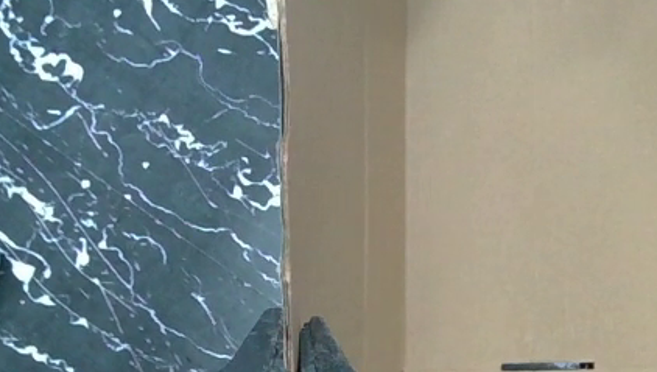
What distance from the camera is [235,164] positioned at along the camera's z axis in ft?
1.60

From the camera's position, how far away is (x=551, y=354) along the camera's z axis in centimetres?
40.1

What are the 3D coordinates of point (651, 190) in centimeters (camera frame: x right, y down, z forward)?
(19.8, 0.3, 41.9)

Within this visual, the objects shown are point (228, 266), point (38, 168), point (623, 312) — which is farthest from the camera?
point (38, 168)

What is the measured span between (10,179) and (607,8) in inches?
17.22

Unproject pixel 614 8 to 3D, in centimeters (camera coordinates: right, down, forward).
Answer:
(17.7, -10.9, 43.3)

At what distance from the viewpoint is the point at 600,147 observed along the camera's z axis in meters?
0.42

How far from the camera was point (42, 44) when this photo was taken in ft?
1.75

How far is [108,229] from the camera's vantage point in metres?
0.49

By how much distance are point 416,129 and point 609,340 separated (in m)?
0.17

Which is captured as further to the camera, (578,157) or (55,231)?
(55,231)

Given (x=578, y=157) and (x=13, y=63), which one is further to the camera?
(x=13, y=63)

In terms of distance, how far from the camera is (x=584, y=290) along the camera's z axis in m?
0.41

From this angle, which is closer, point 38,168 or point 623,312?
point 623,312

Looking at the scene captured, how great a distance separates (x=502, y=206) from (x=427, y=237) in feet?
0.16

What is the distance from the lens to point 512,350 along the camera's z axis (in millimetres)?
400

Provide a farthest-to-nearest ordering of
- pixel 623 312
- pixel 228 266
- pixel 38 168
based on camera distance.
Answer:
pixel 38 168 > pixel 228 266 > pixel 623 312

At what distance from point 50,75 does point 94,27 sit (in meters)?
0.05

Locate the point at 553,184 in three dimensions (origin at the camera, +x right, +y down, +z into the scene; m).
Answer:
(0.137, 0.000, 0.416)

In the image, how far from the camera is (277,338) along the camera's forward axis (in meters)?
0.12

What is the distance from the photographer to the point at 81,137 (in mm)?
509

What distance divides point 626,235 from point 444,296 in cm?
11.8

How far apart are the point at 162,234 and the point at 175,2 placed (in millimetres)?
180
